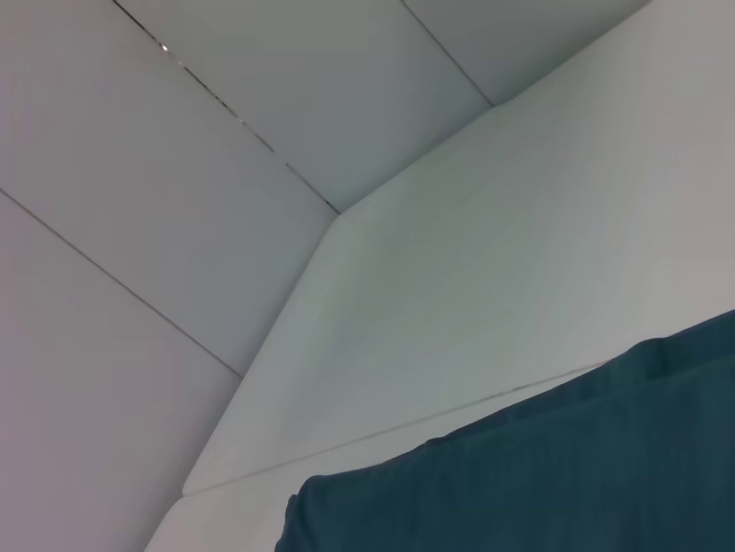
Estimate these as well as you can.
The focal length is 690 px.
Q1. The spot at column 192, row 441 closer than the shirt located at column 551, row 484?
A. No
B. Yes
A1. A. No

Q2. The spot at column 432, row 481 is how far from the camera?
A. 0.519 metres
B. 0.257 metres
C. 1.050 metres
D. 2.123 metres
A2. A. 0.519 metres

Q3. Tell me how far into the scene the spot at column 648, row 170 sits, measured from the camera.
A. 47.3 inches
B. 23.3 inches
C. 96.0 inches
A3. B. 23.3 inches

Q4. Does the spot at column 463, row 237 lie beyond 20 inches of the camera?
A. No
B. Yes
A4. B. Yes

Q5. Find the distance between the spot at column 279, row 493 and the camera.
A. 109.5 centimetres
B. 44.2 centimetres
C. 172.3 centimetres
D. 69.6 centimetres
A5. D. 69.6 centimetres

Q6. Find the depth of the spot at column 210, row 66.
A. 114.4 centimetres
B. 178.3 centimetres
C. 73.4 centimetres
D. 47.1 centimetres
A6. A. 114.4 centimetres

